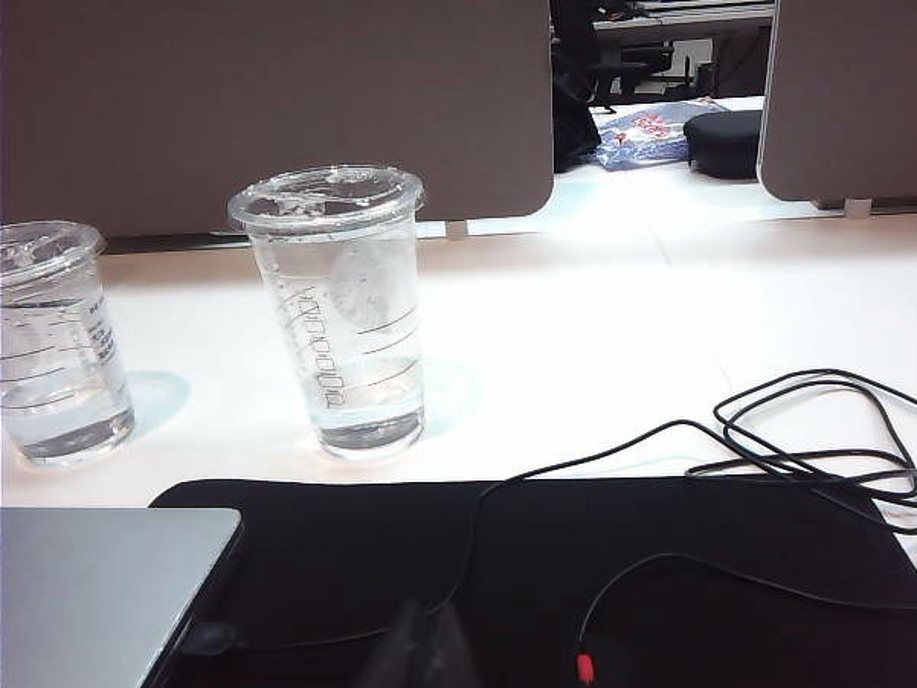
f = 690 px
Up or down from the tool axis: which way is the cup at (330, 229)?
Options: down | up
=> down
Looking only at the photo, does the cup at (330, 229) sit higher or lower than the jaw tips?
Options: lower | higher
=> higher
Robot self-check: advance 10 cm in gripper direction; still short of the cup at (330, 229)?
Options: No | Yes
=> Yes
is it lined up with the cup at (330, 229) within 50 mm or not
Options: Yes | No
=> No
